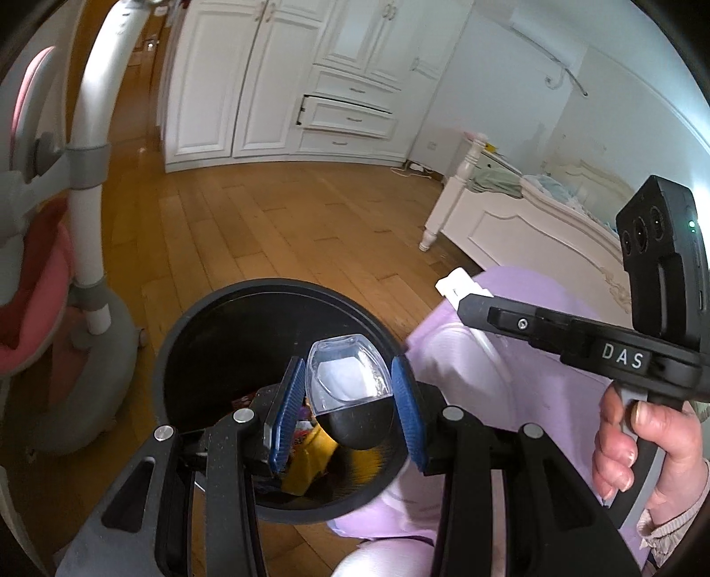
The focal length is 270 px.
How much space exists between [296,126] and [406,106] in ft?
3.605

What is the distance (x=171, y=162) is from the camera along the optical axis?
1257 mm

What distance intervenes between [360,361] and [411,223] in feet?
5.354

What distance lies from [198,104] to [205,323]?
1.560m

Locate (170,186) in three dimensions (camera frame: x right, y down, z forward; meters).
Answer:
(-0.979, -0.603, 1.183)

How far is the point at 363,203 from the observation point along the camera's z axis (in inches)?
63.38

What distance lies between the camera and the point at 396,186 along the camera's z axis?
206.0 centimetres

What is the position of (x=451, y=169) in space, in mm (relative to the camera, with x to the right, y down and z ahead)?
(1080, -1345, 2539)

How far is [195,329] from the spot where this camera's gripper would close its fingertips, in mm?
210

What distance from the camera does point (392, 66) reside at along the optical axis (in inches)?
61.98

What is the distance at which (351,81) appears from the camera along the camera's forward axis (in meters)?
1.529

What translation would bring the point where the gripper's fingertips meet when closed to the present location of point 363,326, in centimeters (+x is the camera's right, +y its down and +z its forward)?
(1.8, 0.3, 20.9)

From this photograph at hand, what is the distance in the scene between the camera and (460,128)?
223.5cm

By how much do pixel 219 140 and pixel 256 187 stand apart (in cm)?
46.3

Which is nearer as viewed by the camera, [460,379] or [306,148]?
[460,379]

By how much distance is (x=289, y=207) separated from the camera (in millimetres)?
1331

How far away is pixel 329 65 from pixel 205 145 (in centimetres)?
96.7

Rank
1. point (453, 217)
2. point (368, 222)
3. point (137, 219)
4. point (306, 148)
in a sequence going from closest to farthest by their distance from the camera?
point (137, 219)
point (453, 217)
point (368, 222)
point (306, 148)

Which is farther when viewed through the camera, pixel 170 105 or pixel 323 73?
pixel 323 73

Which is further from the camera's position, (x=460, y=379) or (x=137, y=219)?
(x=137, y=219)

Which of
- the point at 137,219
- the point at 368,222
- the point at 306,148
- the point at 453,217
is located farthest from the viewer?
the point at 306,148

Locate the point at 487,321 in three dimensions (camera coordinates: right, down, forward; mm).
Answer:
(74, 13, 133)

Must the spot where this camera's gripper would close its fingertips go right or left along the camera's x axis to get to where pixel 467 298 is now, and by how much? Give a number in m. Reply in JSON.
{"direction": "right", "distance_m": 0.066}

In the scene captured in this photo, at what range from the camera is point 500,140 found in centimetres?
222.9

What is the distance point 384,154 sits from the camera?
229.7 cm

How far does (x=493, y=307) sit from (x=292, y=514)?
215 mm

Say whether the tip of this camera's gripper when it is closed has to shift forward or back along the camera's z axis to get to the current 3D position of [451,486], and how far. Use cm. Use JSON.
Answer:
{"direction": "back", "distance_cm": 8.3}
